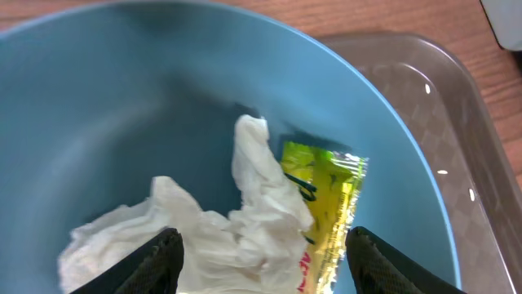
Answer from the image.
- Suppose someone exchanges the positions of the white tissue seen at (245, 248) and the yellow-green-orange wrapper seen at (327, 172); where would the white tissue seen at (245, 248) sit relative to the yellow-green-orange wrapper seen at (327, 172) in the photo, right or left?
= right
- Making a two-panel strip of the yellow-green-orange wrapper seen at (327, 172) and the white tissue seen at (245, 248) arranged as they are in the photo, which panel goes on the left, the yellow-green-orange wrapper seen at (327, 172) or the white tissue seen at (245, 248)?
= the white tissue
